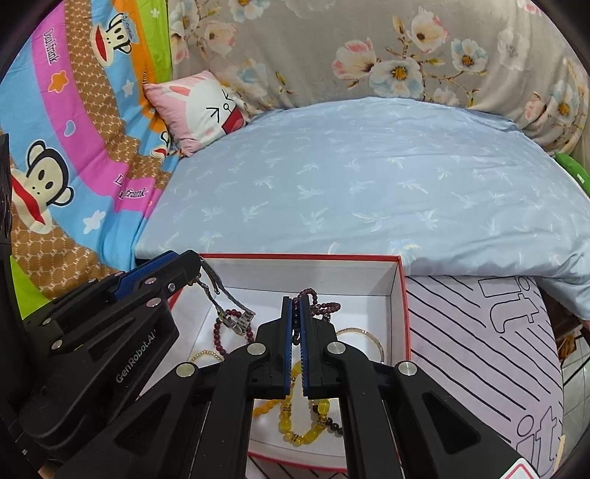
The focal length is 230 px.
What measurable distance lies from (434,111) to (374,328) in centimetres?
81.5

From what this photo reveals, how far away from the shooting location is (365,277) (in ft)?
0.743

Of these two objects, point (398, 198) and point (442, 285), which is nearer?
point (442, 285)

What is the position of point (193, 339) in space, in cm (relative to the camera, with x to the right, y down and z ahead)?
(-12.4, 11.1, 24.0)

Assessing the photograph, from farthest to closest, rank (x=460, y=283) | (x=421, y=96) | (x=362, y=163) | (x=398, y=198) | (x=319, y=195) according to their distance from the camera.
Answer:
(x=421, y=96) → (x=362, y=163) → (x=319, y=195) → (x=398, y=198) → (x=460, y=283)

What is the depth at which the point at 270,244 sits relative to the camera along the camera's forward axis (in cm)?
29.2

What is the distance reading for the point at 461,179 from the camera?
32.4 centimetres

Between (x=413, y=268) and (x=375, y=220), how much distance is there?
0.083 m

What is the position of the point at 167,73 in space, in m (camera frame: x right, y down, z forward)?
(-0.513, -0.700, 0.601)

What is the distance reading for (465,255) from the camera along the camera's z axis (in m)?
0.216

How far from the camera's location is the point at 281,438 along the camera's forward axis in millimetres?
152

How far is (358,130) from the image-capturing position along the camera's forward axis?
1.847ft

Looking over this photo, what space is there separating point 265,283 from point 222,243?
9.4 cm

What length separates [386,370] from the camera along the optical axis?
0.069 m

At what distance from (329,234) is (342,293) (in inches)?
3.03

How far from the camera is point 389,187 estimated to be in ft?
1.102

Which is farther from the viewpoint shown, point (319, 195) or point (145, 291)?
point (319, 195)
